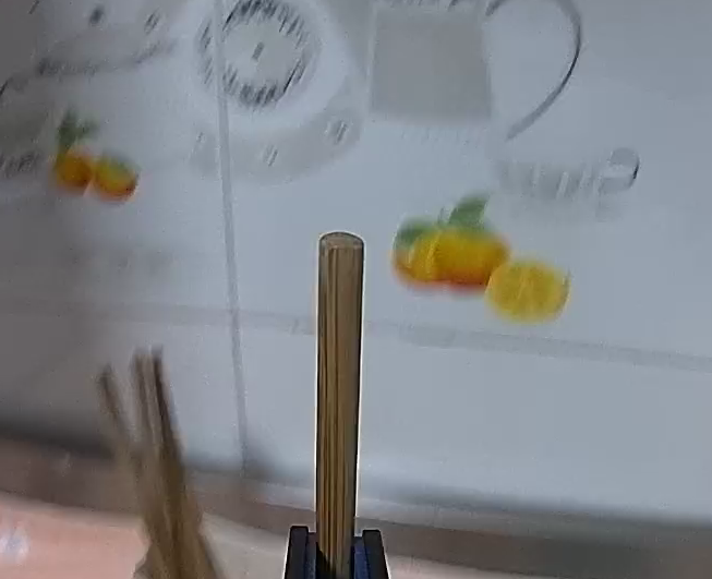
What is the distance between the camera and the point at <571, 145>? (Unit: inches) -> 13.3 inches
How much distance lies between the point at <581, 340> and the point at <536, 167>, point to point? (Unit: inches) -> 4.0 inches
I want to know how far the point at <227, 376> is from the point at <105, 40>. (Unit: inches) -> 9.1 inches
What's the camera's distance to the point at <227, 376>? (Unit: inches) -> 17.1 inches
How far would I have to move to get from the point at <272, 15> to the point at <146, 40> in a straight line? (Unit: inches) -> 3.1 inches
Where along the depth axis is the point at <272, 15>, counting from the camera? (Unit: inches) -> 13.8 inches
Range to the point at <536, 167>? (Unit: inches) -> 13.6 inches
